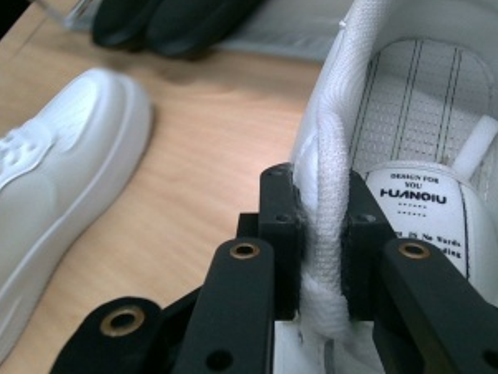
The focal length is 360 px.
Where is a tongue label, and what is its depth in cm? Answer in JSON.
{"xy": [417, 194], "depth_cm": 13.3}
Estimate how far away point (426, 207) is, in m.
0.127
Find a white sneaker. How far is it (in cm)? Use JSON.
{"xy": [459, 55], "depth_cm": 17.0}
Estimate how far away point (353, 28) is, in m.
0.124
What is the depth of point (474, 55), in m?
0.168
